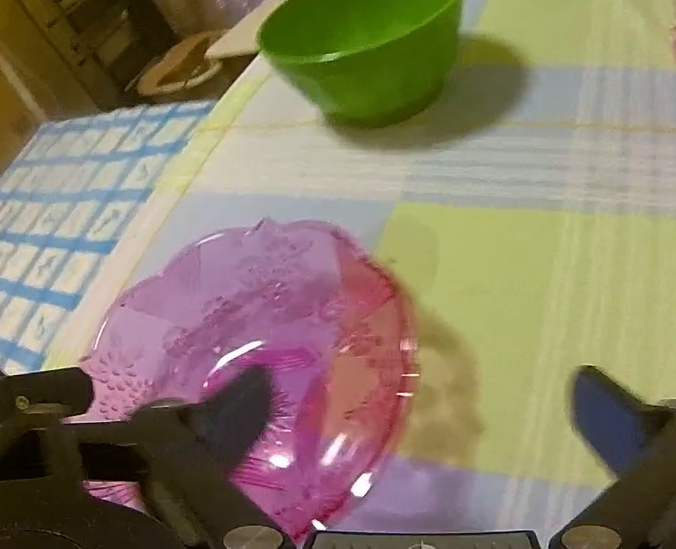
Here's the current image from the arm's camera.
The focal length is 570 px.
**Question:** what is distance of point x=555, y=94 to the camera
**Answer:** 34.7 cm

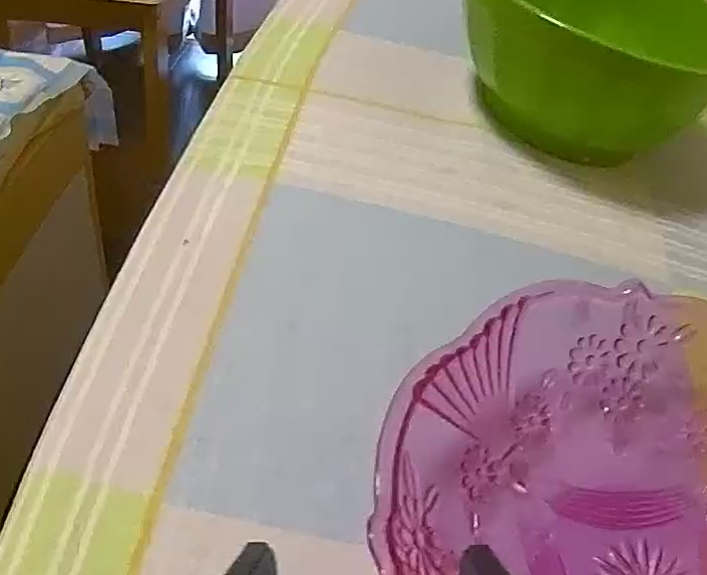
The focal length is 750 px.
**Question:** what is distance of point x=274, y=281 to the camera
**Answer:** 26.9 cm

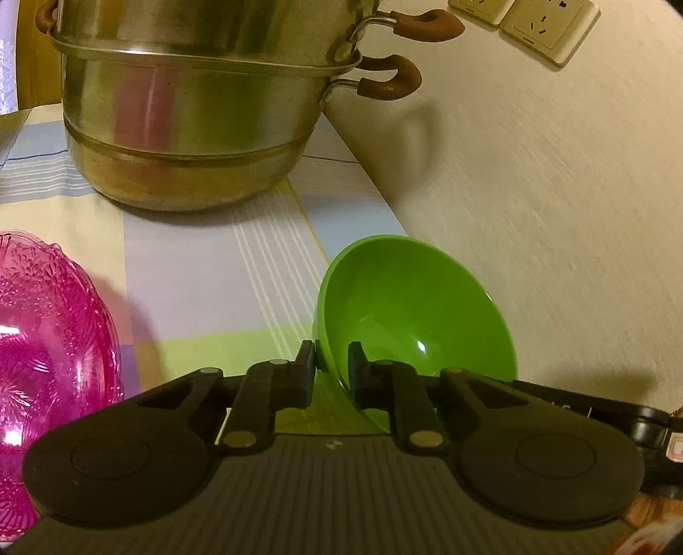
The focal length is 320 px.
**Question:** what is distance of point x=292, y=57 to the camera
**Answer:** 16.7 cm

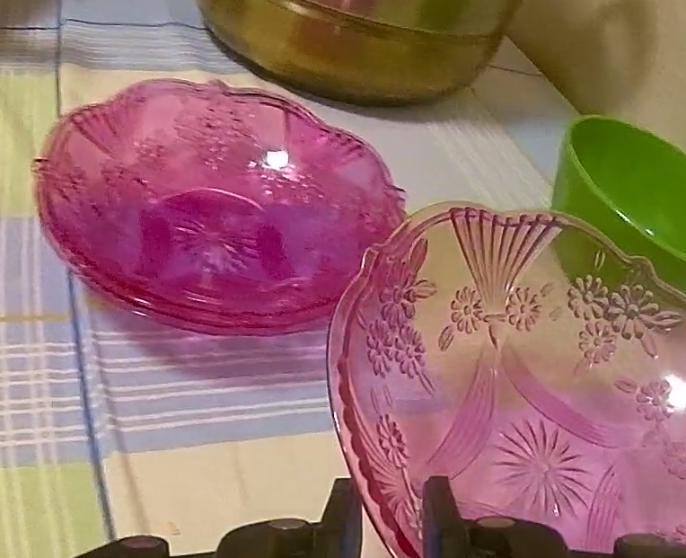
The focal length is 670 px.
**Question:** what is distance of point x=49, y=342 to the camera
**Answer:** 27.7 cm

